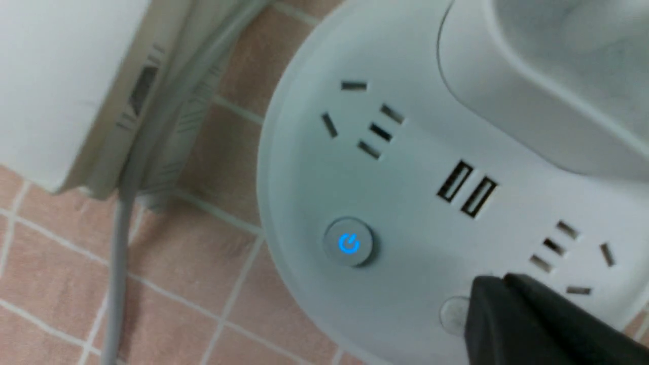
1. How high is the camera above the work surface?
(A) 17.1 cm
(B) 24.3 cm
A
